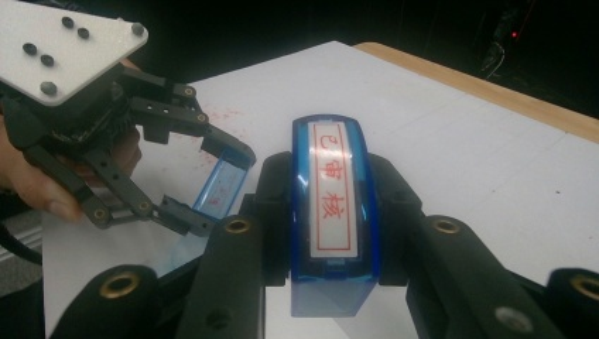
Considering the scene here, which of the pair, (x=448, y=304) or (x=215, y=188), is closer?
(x=448, y=304)

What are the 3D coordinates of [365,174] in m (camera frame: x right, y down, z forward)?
(0.018, 0.001, 0.085)

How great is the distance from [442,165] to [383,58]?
31.8 cm

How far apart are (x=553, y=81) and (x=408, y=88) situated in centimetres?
154.1

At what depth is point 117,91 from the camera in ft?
0.613

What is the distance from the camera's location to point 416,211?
0.076m

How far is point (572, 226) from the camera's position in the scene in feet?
0.795

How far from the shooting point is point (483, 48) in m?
1.581

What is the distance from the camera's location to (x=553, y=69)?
4.815 feet

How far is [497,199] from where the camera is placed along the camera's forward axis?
267 mm

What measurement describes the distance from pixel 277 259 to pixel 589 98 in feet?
6.075

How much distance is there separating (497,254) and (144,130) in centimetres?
27.2

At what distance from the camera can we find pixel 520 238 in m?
0.236

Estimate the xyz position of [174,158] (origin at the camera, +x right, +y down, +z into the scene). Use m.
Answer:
(-0.132, -0.011, 0.325)

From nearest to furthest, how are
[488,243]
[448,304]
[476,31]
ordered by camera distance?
[448,304]
[488,243]
[476,31]

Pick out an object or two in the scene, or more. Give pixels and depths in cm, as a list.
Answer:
- blue stamp (332, 212): 8.0 cm

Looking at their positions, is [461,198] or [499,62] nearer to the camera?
[461,198]

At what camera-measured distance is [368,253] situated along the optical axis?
0.254 ft
